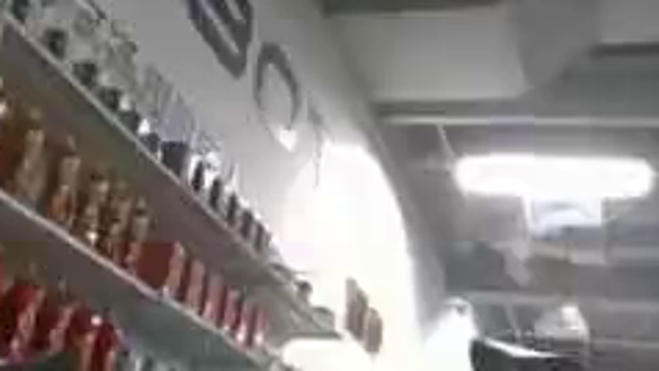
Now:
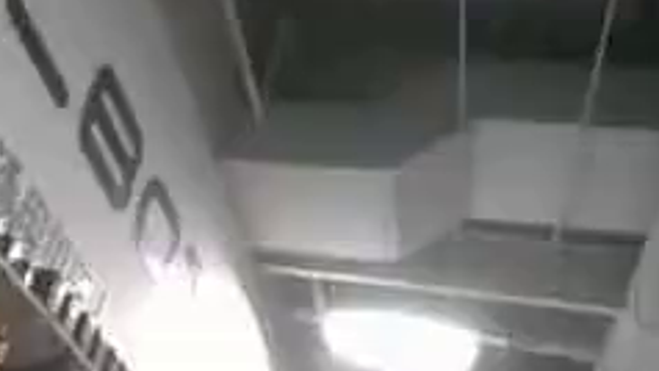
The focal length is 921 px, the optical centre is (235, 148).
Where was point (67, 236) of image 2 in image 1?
[190, 108]
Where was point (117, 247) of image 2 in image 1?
[240, 114]
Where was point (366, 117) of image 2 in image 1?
out of view
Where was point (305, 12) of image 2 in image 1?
out of view
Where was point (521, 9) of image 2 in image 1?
out of view
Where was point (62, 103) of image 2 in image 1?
out of view
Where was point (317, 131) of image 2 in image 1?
out of view
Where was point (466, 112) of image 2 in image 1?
out of view
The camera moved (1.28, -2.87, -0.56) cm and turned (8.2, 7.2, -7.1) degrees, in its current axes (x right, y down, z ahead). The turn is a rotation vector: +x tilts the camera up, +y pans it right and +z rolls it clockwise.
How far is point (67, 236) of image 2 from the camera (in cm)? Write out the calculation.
Match in image 1: (190, 108)
Lens distortion: small
With the camera's turn undone = (190, 108) rotated by (-8.2, -7.2, 7.1) degrees = (70, 228)
Shift in y = 228 − 236 = -8 px, too small to triangulate
Depth by eye ≈ 363.1 cm
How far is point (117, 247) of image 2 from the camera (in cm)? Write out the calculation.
Match in image 1: (240, 114)
Lens distortion: small
With the camera's turn undone = (240, 114) rotated by (-8.2, -7.2, 7.1) degrees = (120, 240)
Shift in y = 240 − 247 = -7 px, too small to triangulate
Depth by eye ≈ 411.2 cm
